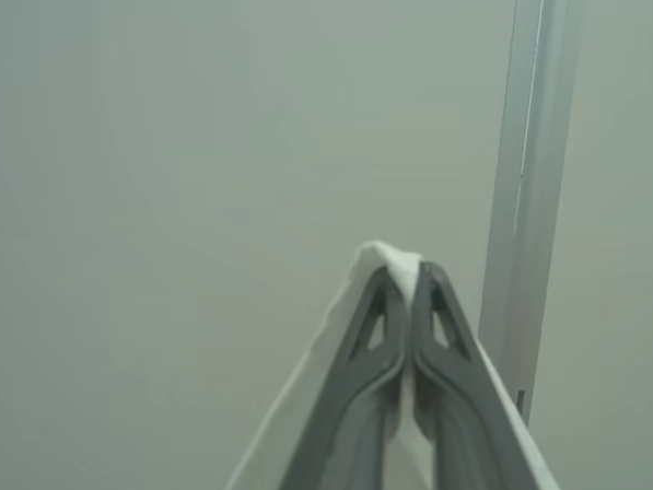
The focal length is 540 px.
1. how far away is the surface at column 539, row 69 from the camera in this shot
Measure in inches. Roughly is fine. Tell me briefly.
The estimated depth of the surface at column 539, row 69 from the camera is 19 in.
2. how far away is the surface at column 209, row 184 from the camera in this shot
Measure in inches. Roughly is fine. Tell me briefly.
The estimated depth of the surface at column 209, row 184 from the camera is 17 in.
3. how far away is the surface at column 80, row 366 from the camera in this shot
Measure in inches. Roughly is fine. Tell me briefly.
The estimated depth of the surface at column 80, row 366 from the camera is 16 in.
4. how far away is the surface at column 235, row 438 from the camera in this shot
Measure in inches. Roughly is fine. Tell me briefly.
The estimated depth of the surface at column 235, row 438 from the camera is 18 in.
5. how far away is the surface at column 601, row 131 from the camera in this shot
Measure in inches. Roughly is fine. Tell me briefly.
The estimated depth of the surface at column 601, row 131 from the camera is 20 in.
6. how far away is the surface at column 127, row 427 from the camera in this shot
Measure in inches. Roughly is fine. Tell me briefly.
The estimated depth of the surface at column 127, row 427 from the camera is 17 in.
